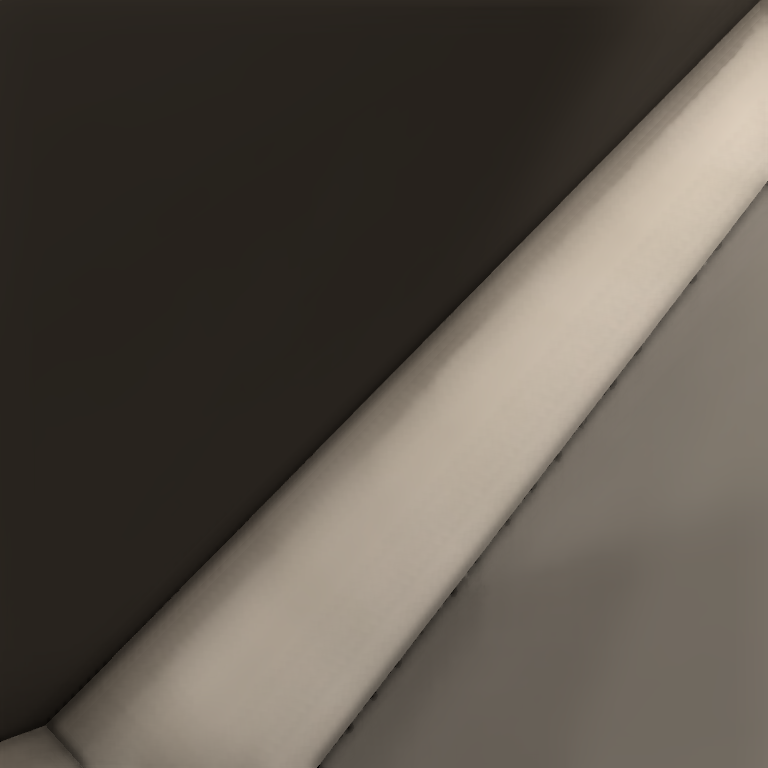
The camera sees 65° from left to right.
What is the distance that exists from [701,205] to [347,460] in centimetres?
31.7

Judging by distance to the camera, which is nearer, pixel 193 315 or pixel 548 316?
pixel 193 315

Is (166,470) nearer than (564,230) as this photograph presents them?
Yes

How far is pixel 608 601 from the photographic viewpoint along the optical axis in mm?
125

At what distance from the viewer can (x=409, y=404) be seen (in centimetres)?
33.6

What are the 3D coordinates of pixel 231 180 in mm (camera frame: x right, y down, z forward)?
(-25, -33, 97)

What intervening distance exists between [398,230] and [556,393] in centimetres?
20.4

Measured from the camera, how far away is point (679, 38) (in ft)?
1.11

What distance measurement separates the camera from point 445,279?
28.1cm

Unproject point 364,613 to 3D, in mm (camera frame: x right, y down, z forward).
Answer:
(-9, 112, 290)

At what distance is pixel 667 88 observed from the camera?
44.3 centimetres

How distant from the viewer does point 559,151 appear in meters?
0.29

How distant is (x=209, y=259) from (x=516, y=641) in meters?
0.12

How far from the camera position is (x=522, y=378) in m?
0.35

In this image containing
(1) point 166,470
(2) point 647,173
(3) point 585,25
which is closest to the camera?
(1) point 166,470

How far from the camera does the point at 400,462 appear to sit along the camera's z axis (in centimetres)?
32.2

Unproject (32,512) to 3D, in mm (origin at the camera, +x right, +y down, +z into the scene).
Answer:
(-71, 26, 120)

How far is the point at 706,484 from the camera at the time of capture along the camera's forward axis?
0.416ft

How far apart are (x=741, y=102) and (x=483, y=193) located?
0.38 meters

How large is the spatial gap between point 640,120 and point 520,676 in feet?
1.43

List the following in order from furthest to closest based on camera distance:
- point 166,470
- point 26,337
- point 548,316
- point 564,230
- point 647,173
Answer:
point 647,173
point 564,230
point 548,316
point 166,470
point 26,337

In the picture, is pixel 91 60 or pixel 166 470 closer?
pixel 91 60

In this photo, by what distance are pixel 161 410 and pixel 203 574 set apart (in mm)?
179
